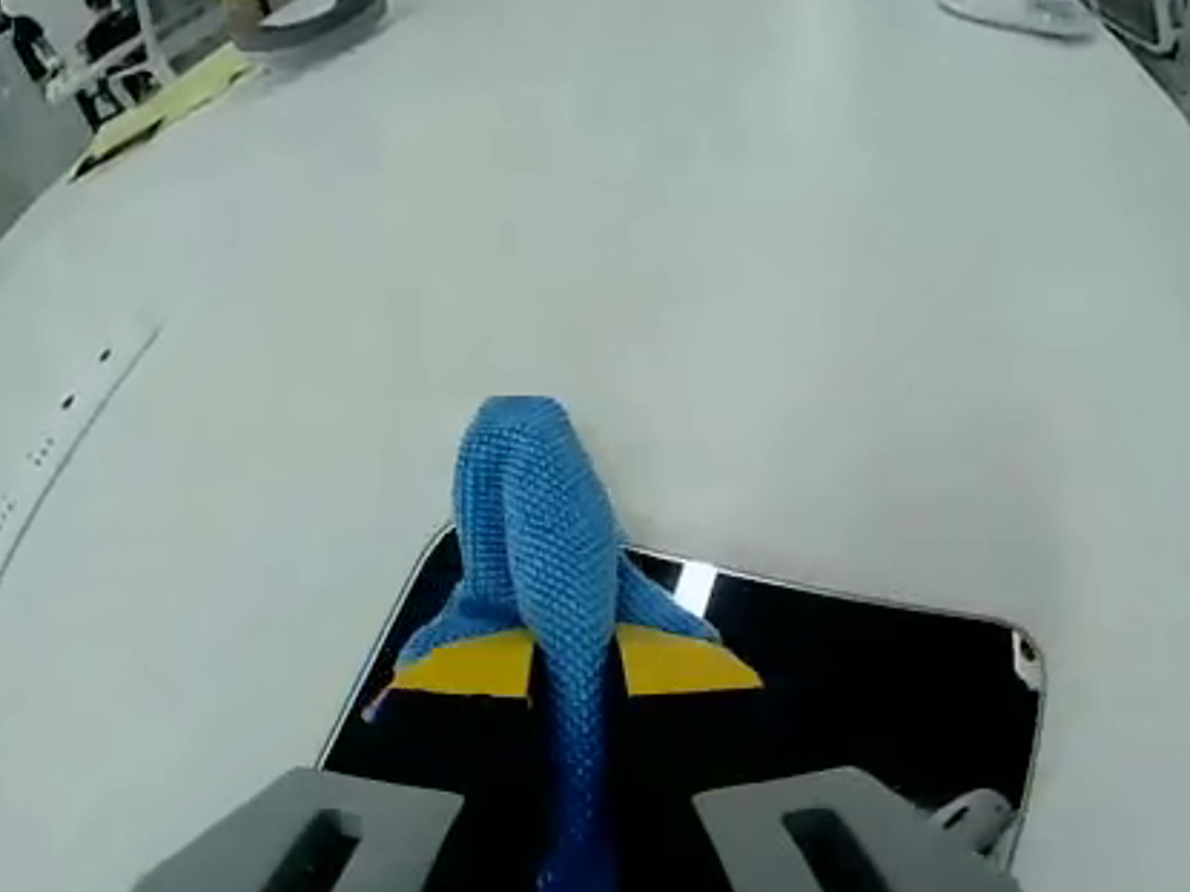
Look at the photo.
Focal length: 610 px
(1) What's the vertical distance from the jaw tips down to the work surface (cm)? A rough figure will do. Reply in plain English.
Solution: The tool tip's height over the work surface is 2 centimeters.
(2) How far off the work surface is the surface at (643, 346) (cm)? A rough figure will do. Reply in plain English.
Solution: Measured up from the work surface, the surface at (643, 346) is at 0 centimeters.
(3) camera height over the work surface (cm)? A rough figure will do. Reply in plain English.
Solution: The camera is 14 centimeters above the work surface.
